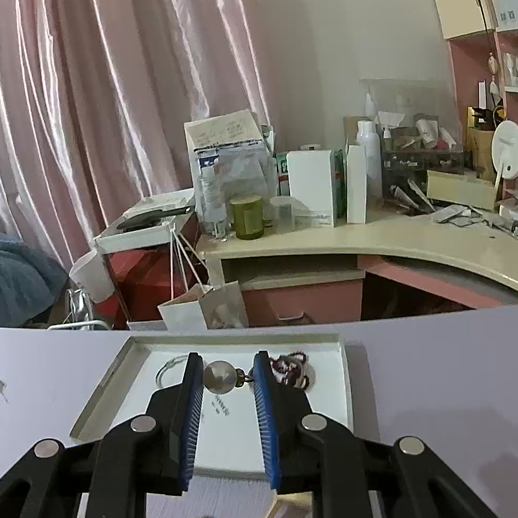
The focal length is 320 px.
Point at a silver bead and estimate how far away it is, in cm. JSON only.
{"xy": [220, 377], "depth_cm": 11.9}
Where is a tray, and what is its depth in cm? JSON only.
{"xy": [105, 397], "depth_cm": 36.8}
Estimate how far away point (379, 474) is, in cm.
6.3
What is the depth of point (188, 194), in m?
0.953
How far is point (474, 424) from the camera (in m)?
0.237
